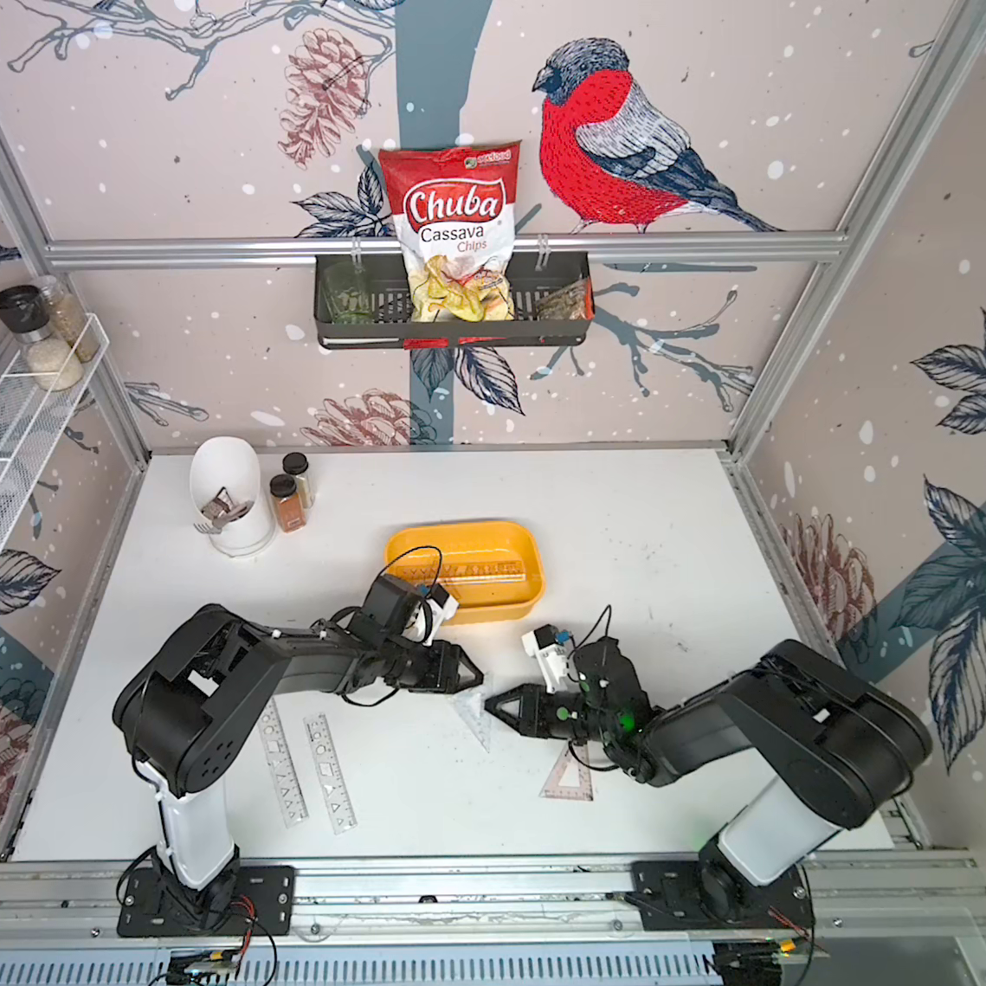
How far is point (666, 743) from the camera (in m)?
0.657
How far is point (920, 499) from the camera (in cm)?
83.0
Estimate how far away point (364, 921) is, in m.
0.736
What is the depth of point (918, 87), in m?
0.790
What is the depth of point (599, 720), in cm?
75.0
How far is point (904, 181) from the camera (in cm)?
85.2
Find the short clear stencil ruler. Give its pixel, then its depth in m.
(334, 787), 0.837 m
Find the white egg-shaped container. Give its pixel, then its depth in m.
(226, 473), 1.019 m
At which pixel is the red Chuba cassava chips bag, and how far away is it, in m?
(454, 207), 0.817 m
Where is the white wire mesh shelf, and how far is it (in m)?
(0, 443), 0.807 m
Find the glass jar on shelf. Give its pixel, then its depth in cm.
(67, 315), 86.3 cm
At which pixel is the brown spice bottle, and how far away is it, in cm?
(291, 505), 105.8 cm
